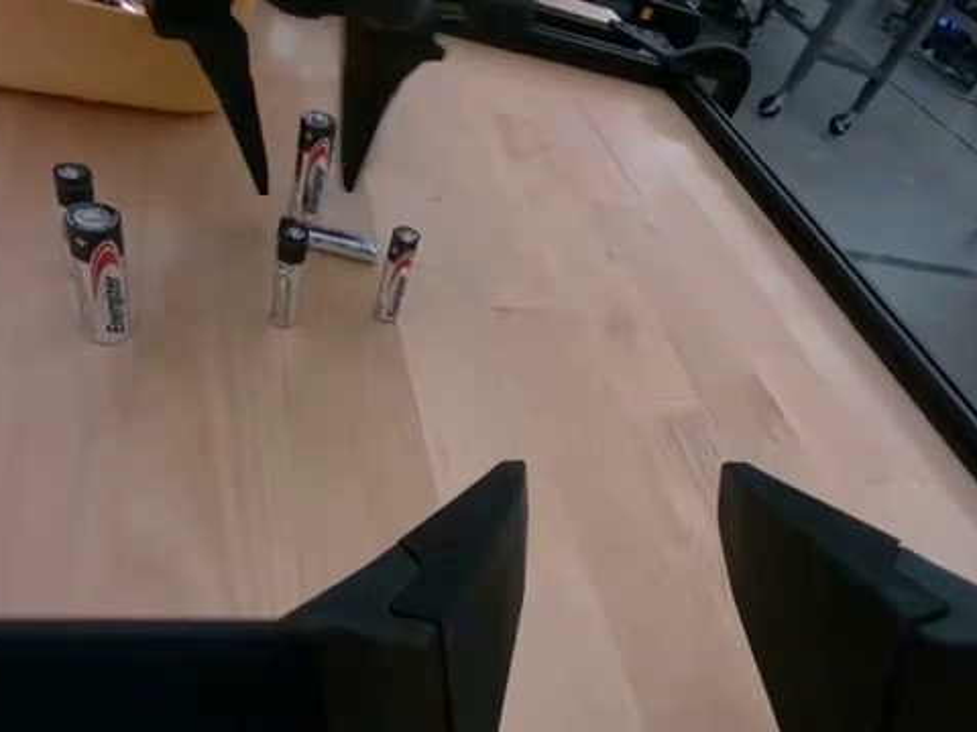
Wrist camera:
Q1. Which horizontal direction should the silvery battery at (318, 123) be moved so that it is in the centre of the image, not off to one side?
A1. Right.

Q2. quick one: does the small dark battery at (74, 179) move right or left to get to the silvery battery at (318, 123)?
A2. Right.

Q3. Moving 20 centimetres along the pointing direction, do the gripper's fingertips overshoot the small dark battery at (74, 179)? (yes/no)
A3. Yes.

